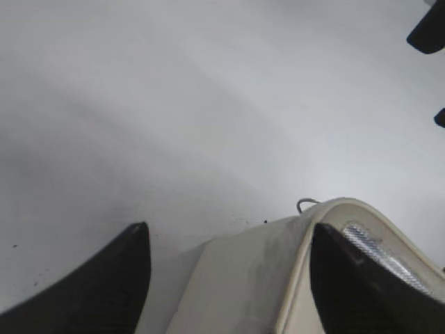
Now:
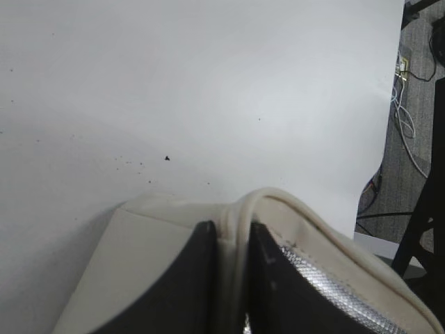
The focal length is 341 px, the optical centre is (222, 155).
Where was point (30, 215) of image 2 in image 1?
[163, 249]
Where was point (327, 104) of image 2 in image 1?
[392, 198]
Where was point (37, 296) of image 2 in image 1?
[160, 313]
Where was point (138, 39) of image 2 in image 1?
[247, 134]
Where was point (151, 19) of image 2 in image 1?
[257, 121]
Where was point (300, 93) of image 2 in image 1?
[368, 186]
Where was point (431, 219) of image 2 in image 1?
out of view
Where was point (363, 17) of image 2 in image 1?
[423, 130]
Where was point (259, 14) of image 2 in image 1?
[335, 122]
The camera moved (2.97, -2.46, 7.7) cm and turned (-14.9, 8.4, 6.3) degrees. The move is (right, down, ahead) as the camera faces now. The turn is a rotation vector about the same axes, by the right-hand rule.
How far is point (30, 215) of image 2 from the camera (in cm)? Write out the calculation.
Match in image 1: (163, 249)
Lens distortion: small
Without the rotation = (163, 249) rotated by (14.9, -8.4, -6.3) degrees = (119, 168)
Parallax in x = 119 - 30 = 89 px
Pixels from centre = 119 - 222 = -103 px
Depth = (focal length * move right - pixels from centre * move ahead) / parallax = (341 * 2.97 - (-103) * 7.7) / 89 = (1012.77 - (-793.1)) / 89 = 1805.87 / 89 = 20.3 cm
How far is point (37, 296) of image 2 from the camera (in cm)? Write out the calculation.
Match in image 1: (160, 313)
Lens distortion: small
Without the rotation = (160, 313) rotated by (14.9, -8.4, -6.3) degrees = (126, 226)
Parallax in x = 126 - 37 = 89 px
Pixels from centre = 126 - 222 = -96 px
Depth = (focal length * move right - pixels from centre * move ahead) / parallax = (341 * 2.97 - (-96) * 7.7) / 89 = (1012.77 - (-739.2)) / 89 = 1751.97 / 89 = 19.7 cm
